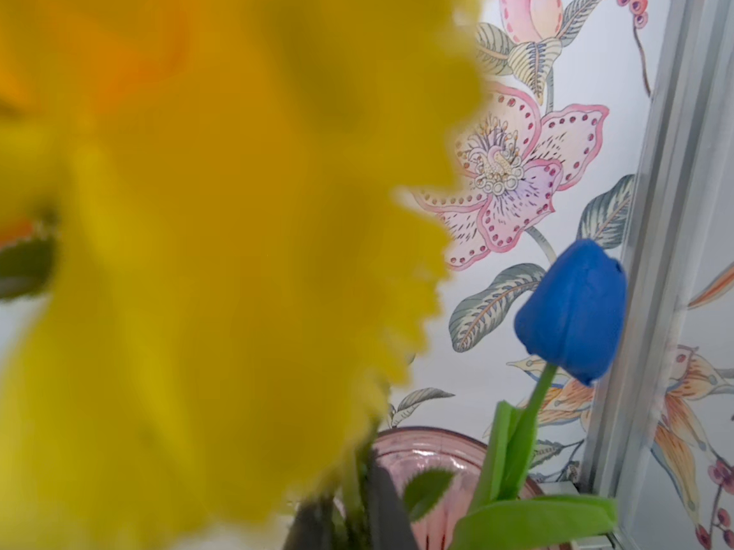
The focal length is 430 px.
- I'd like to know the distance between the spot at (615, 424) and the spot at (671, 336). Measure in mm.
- I get 97 mm.
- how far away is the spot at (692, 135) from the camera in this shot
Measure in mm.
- About 333 mm.
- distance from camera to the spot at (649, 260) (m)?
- Depth: 0.374 m.
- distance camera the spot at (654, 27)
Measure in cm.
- I'd estimate 33.4 cm.
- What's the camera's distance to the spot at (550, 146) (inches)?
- The depth is 14.1 in.
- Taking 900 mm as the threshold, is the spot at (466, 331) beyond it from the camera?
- No
